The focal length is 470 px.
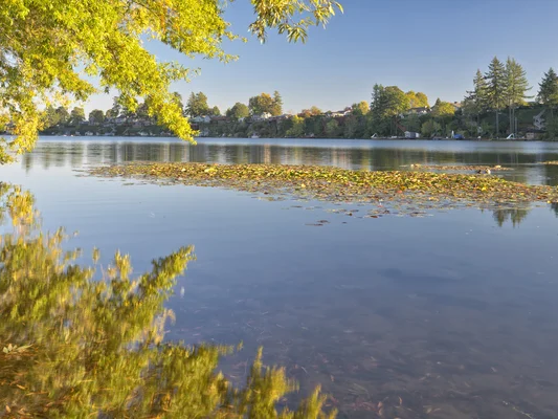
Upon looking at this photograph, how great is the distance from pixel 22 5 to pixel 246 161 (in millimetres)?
40098

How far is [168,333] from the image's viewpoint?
622 cm

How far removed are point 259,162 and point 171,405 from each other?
139 feet

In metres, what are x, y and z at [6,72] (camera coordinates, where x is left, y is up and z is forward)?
(9.50, 4.77, 16.43)

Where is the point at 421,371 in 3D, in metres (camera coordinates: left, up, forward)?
(-1.63, -1.85, 5.32)

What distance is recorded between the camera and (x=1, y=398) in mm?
4506

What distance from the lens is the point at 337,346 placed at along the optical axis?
5.97m

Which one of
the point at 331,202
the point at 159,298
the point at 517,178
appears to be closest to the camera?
the point at 159,298

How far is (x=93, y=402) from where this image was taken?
4.50 meters

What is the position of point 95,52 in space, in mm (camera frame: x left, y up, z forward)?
(4285, 3663, 10991)

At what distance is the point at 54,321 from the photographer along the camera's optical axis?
21.1 ft

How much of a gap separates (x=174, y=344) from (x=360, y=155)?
60.5 m

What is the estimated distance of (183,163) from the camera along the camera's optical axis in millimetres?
43488

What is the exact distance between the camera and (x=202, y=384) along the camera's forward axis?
494cm

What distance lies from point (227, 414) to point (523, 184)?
1005 inches

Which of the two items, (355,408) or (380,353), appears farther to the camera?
(380,353)

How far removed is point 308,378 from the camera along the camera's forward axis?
5.13 meters

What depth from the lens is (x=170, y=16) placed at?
561 inches

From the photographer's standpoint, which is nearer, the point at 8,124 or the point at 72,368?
the point at 72,368

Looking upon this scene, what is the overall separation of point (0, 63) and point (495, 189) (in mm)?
21583

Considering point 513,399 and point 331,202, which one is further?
point 331,202

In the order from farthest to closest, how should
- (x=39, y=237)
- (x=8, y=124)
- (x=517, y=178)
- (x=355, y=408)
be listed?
(x=517, y=178), (x=8, y=124), (x=39, y=237), (x=355, y=408)

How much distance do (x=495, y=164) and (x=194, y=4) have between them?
129ft
